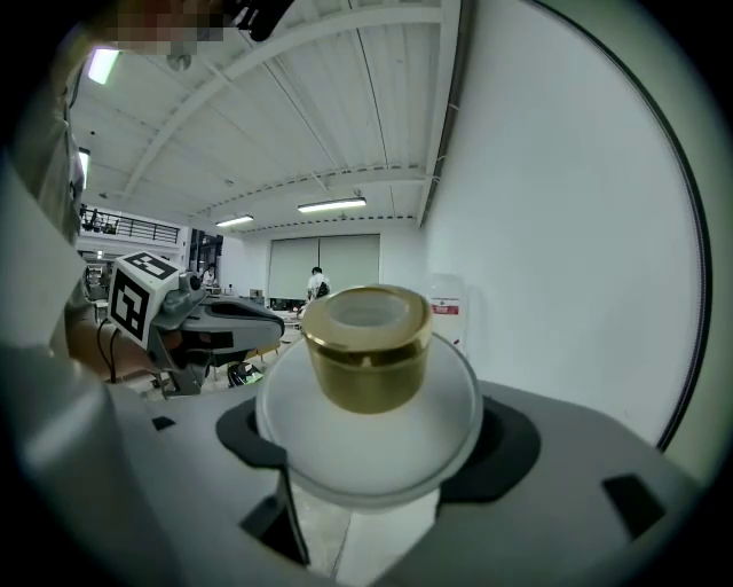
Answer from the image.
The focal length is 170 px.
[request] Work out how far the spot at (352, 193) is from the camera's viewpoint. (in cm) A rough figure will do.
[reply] 295 cm
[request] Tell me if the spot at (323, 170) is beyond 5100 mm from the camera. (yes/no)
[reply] No
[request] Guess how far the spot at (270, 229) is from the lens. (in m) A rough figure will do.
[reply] 4.64 m
